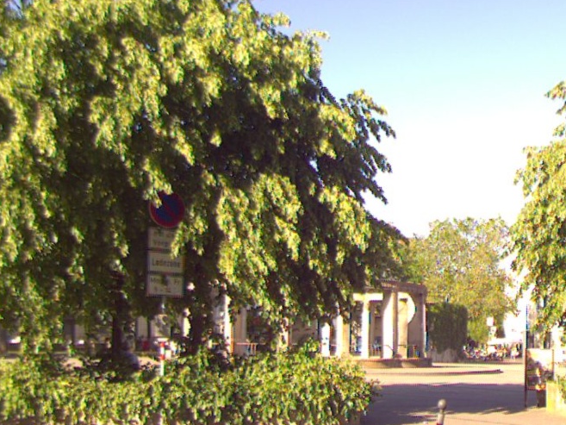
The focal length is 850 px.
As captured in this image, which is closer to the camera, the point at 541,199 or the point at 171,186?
the point at 171,186

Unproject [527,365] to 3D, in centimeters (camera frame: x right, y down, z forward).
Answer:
(531, 316, 1788)

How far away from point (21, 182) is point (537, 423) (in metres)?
8.70

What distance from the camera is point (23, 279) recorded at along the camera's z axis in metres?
13.4

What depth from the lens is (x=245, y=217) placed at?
550 inches

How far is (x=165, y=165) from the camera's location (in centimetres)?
1394

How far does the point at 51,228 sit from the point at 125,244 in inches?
46.7

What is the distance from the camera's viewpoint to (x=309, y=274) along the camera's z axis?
14.7m

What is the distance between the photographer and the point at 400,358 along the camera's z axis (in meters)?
34.6

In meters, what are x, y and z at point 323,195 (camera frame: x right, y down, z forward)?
(0.70, -0.27, 14.53)

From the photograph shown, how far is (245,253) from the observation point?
1365cm

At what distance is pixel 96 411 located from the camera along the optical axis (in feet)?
45.7

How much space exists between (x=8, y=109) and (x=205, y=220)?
3191 mm

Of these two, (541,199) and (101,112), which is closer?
(101,112)

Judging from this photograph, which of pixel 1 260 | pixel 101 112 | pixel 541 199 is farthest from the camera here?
pixel 541 199

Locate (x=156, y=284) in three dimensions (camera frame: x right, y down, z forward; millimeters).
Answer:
(-1941, 1114, 14197)

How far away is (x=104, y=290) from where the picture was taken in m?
14.9

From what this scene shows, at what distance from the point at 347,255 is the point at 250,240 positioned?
212 centimetres

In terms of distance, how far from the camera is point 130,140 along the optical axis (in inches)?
544

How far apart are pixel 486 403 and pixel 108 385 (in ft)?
25.1

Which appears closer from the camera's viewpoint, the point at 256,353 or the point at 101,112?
the point at 101,112

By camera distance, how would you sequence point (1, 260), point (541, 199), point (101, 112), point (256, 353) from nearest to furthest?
point (101, 112) < point (1, 260) < point (256, 353) < point (541, 199)

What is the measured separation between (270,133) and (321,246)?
1918 mm
